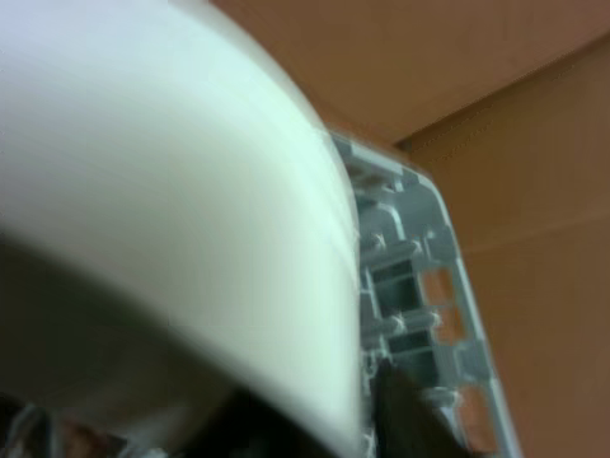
Relative to my fingers, the grey dish rack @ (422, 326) is on my right.
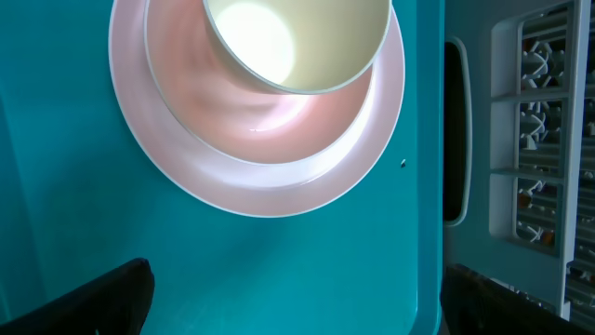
Relative to my fingers, the large teal serving tray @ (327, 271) is on my right.
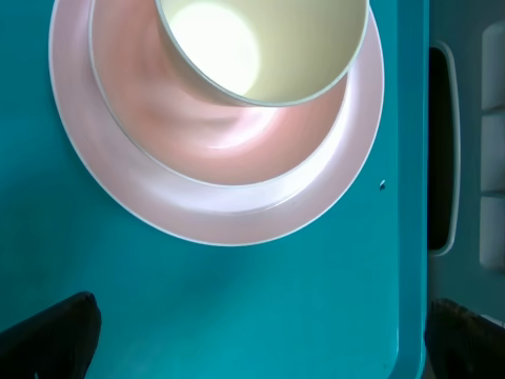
Relative to my fingers, the pink plate @ (228, 145) is on my left.
